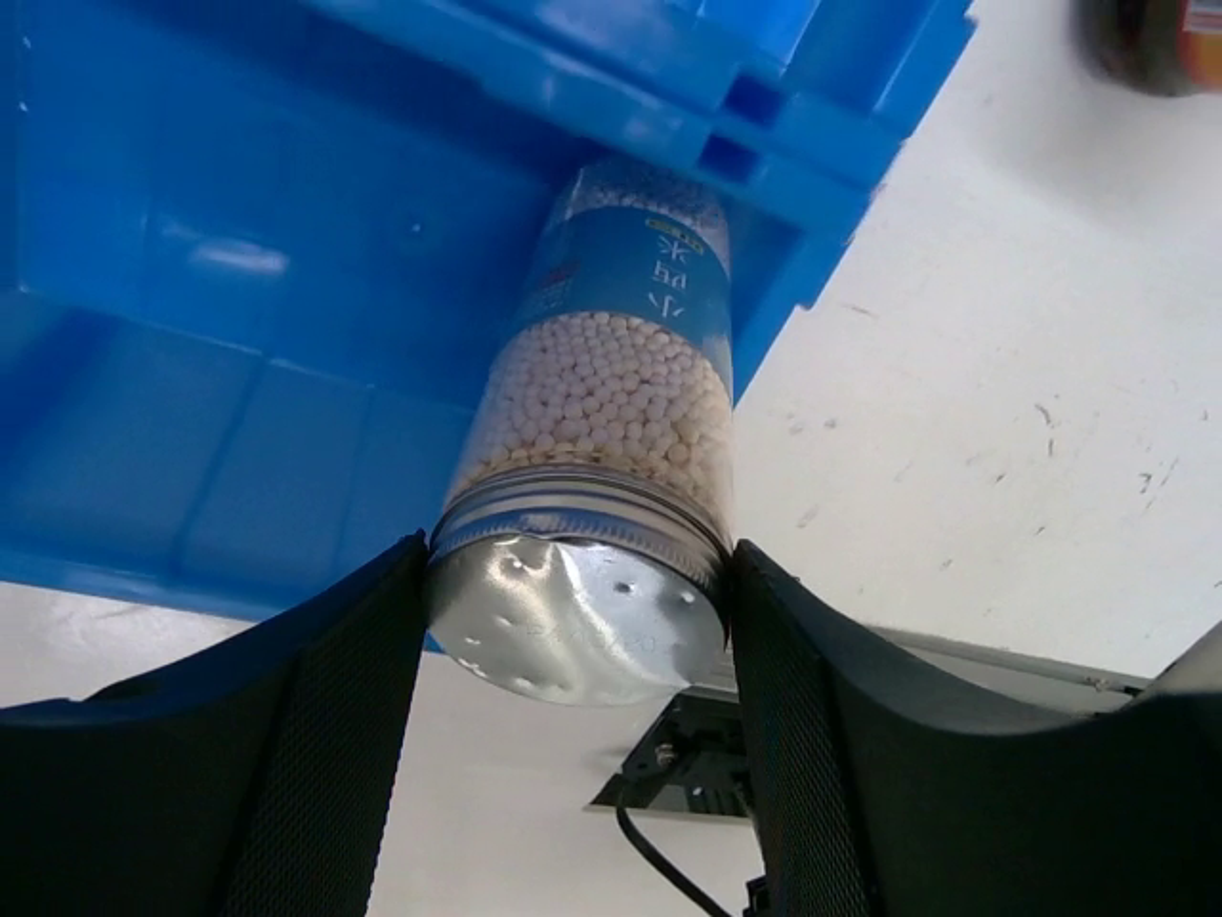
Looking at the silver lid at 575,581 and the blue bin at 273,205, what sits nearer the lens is the silver lid.
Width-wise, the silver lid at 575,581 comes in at 0.051 meters.
